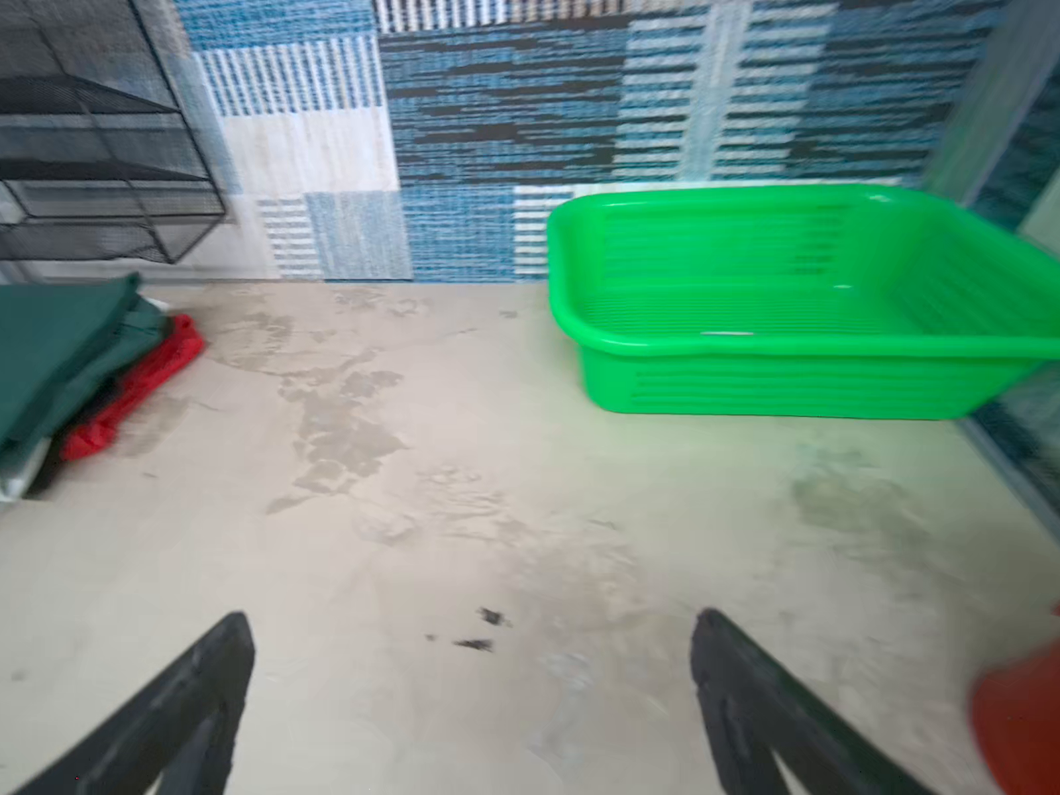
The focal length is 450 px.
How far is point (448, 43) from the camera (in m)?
0.45
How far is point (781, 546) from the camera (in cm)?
29.7
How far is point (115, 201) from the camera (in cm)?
60.5
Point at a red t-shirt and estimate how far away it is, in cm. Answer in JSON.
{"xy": [138, 392], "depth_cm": 45.2}
